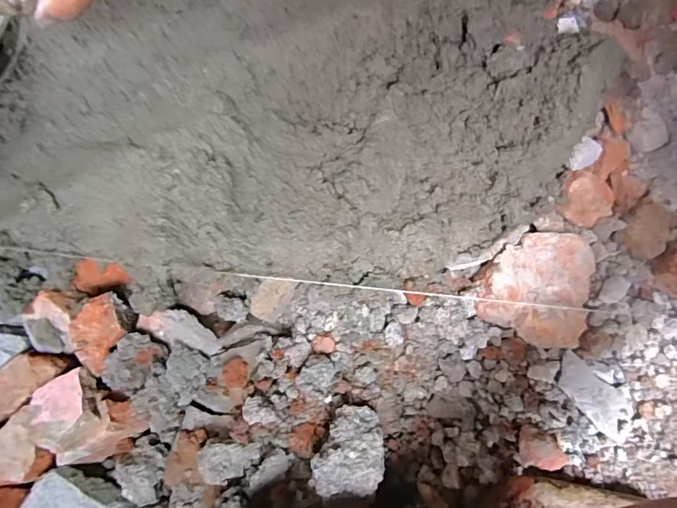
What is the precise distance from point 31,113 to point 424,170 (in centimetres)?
34.1

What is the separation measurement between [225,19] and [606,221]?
1.272 feet

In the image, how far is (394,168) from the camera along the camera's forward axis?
0.361m

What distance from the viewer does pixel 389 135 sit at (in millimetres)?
363

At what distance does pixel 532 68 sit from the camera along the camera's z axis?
1.268ft

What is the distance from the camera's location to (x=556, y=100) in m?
0.375

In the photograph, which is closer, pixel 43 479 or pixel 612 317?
pixel 43 479

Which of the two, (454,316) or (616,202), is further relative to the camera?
(616,202)

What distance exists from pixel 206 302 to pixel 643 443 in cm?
35.9

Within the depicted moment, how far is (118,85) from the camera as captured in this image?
381 mm

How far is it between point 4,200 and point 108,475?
0.233m

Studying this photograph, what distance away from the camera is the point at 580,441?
325 millimetres

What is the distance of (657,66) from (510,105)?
0.177 m

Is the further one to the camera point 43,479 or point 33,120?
point 33,120

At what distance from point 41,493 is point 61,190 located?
22.4cm

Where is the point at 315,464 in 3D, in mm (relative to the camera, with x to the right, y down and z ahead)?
(-16, 143, 295)

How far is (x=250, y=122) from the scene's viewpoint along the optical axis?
0.373 m

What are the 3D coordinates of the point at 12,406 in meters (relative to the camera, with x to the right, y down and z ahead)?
(-0.255, 0.119, 0.339)

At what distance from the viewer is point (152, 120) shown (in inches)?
14.59

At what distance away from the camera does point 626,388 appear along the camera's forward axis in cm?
34.5

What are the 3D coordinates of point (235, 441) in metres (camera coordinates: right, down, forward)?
(-0.074, 0.134, 0.311)
